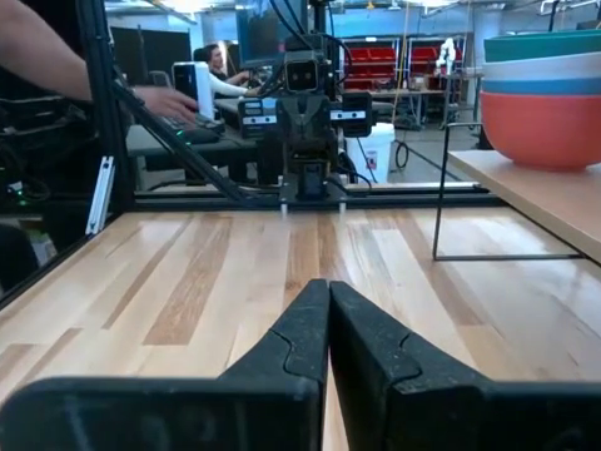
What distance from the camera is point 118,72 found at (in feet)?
2.290

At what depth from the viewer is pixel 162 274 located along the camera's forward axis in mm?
524

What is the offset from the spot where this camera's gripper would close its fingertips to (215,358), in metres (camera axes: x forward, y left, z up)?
(0.260, 0.086, -0.102)

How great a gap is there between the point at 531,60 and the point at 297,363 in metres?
0.388

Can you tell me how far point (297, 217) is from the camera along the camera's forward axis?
719 millimetres

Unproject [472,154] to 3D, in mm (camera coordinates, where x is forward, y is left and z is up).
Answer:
(478, -200, 82)

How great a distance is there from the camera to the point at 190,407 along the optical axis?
35mm

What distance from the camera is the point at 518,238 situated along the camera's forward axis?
2.024ft

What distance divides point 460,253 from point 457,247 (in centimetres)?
2.0

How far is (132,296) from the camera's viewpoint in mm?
477

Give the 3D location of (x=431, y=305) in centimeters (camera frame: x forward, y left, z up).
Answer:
(45.2, -14.4, -8.8)

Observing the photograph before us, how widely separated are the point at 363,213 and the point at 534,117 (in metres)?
0.386

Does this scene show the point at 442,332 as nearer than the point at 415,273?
Yes

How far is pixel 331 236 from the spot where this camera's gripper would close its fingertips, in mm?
528

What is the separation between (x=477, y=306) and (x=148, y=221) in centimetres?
55.0

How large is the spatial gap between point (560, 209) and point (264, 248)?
391mm

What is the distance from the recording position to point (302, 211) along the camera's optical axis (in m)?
0.748

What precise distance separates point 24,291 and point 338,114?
1.544 ft

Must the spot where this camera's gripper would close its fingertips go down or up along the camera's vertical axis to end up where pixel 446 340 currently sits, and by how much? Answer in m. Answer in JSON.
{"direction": "down", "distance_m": 0.091}

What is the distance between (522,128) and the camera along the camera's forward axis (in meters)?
0.381

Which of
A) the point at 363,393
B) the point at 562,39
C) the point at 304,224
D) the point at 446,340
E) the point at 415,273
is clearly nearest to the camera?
the point at 363,393

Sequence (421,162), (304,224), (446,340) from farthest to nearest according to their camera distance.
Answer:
(421,162) > (304,224) > (446,340)

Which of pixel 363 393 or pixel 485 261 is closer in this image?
pixel 363 393

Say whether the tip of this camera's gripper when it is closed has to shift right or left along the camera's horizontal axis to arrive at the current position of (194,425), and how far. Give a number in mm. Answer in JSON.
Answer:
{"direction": "left", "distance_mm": 18}

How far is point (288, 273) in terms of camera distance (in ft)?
1.710

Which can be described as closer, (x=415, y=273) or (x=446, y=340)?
(x=446, y=340)

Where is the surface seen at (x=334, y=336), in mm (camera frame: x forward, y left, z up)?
(91, -8, -25)
